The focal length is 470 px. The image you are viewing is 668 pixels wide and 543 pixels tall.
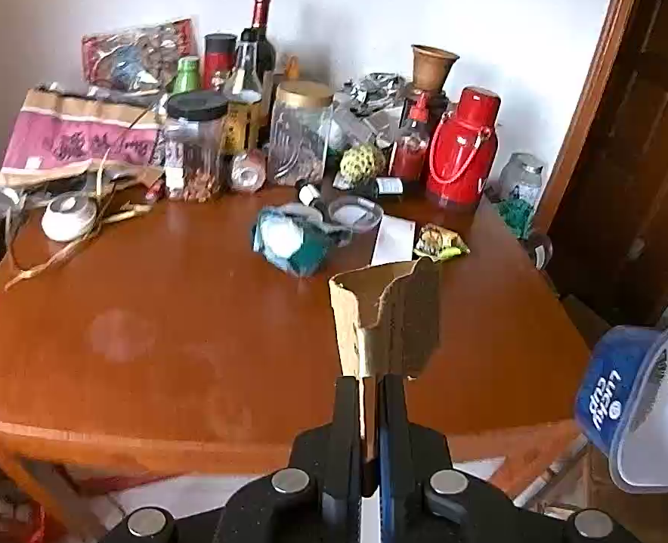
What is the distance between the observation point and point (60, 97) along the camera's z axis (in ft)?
2.026

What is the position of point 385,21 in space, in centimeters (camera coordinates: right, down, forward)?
(9.5, -50.0, 83.4)

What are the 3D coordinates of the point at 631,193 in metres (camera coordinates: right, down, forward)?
(1.205, -0.321, 1.604)

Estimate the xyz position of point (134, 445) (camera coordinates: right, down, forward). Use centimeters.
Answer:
(-17.6, 14.9, 35.9)

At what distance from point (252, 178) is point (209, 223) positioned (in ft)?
0.353

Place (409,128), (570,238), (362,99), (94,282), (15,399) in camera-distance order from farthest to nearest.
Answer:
(570,238) → (362,99) → (409,128) → (94,282) → (15,399)

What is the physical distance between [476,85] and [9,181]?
36.21 inches

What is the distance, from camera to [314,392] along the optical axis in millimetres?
427

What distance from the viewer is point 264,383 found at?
0.427m

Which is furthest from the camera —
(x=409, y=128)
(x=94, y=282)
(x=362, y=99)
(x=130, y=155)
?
(x=362, y=99)

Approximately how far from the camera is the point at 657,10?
1.261 m

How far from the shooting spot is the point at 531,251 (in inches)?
38.91

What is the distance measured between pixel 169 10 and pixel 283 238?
1.939 ft

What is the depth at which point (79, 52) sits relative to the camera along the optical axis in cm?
77.2

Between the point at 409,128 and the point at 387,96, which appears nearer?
the point at 409,128

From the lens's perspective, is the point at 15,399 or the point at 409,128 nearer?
the point at 15,399

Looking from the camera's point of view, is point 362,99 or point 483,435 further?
point 362,99

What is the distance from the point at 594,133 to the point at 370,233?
1603mm

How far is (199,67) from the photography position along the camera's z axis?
2.418 feet

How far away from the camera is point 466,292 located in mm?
573

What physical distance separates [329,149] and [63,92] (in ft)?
1.528

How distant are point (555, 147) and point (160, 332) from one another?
1021 mm

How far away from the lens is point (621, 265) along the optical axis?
170.8cm
